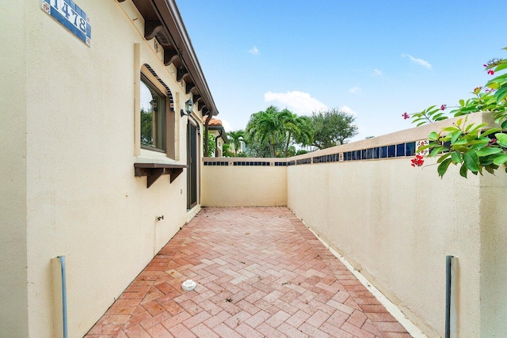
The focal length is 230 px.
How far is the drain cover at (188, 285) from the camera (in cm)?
291.6
